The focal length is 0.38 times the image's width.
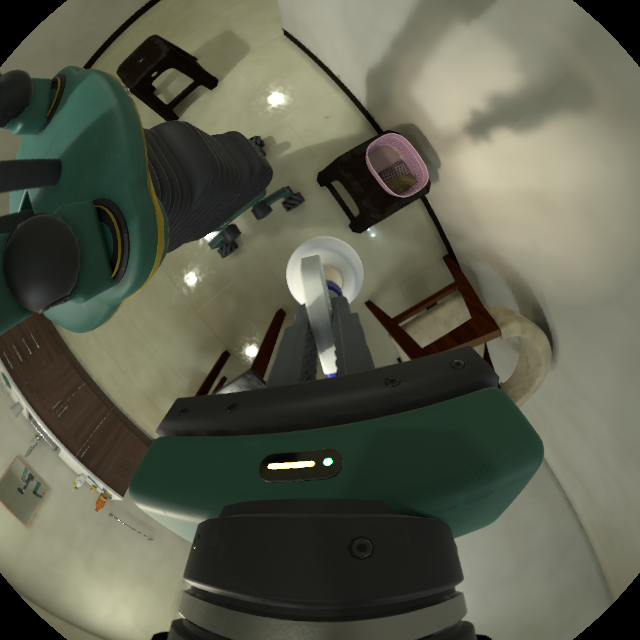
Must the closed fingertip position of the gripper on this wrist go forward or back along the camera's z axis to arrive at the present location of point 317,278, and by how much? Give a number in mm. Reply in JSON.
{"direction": "back", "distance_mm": 40}

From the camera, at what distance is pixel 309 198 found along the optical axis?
1252 millimetres

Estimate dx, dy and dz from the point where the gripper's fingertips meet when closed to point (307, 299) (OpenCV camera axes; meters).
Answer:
(-0.011, -0.008, -0.040)

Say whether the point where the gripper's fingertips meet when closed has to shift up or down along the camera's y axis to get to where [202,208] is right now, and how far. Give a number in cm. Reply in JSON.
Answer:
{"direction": "up", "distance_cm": 30.7}

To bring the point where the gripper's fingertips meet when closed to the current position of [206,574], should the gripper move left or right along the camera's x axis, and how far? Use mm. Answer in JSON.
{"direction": "left", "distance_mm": 22}

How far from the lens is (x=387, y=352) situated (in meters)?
1.64

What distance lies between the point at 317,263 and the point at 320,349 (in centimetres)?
5.4

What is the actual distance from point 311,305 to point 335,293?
5.4cm

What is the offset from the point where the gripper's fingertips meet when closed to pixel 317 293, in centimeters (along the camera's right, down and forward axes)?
(-0.5, -1.1, -4.1)

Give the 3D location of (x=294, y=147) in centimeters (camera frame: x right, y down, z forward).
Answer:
(-14.2, -95.8, 112.8)

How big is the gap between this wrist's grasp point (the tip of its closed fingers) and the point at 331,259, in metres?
0.09

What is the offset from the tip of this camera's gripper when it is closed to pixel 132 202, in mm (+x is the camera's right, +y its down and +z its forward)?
(-241, -144, 36)

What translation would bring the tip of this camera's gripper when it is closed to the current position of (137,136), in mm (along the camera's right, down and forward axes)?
(-253, -246, 16)

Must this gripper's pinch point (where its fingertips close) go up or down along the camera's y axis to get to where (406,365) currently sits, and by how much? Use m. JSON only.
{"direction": "down", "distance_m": 0.018}

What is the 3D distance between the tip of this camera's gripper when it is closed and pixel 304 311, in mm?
25

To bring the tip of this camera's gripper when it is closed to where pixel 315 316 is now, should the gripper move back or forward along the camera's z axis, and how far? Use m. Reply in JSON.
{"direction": "back", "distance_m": 0.039}

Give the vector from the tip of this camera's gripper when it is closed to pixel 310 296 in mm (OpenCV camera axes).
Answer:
(-9, -10, -40)

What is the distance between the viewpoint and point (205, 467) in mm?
50

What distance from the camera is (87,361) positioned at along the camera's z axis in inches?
70.68

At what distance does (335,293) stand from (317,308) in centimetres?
5.4
